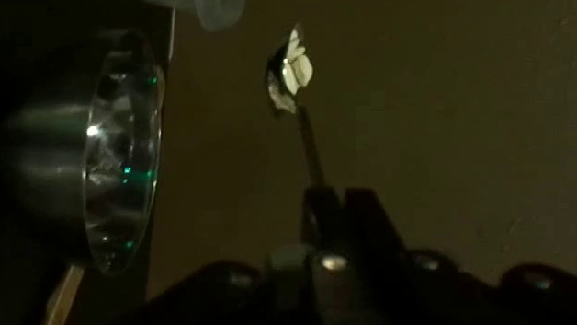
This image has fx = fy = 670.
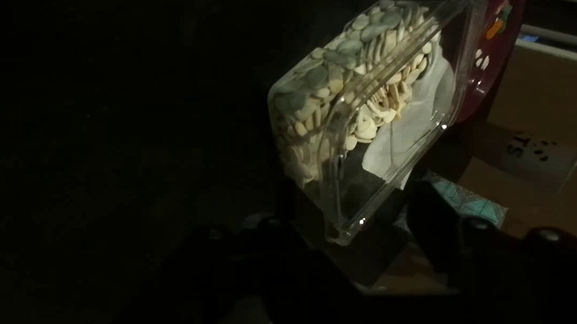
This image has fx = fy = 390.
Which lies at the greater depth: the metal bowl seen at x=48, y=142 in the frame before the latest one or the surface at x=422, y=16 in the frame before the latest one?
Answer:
The surface at x=422, y=16 in the frame before the latest one
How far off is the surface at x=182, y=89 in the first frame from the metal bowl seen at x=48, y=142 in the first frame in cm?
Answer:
40.4 cm
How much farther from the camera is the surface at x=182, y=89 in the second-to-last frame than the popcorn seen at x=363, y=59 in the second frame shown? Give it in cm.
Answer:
42.4 cm
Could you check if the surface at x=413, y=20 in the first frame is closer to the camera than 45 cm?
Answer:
Nope
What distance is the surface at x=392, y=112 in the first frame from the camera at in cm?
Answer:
68.7 cm
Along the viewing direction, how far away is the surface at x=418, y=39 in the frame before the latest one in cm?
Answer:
68.8 cm
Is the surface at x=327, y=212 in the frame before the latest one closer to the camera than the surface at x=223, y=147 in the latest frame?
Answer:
Yep
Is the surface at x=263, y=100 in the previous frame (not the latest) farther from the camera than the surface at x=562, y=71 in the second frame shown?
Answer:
Nope
